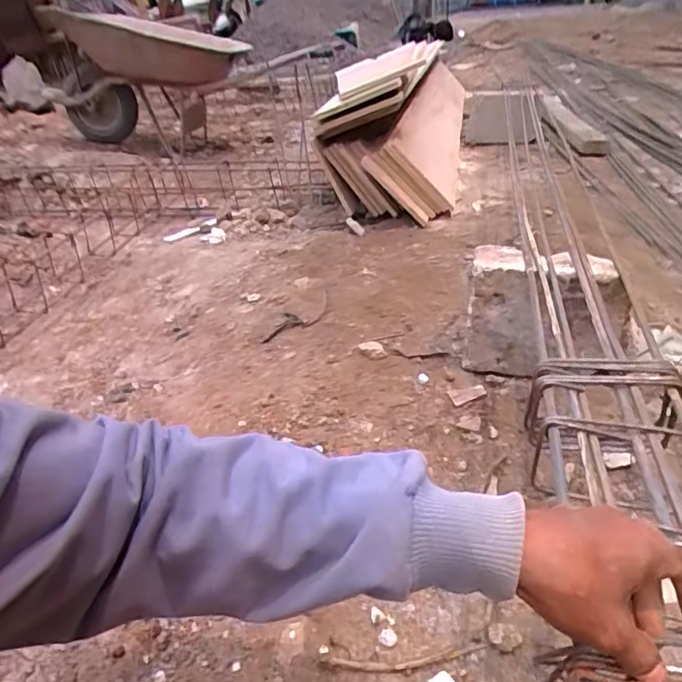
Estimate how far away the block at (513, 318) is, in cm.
90.7
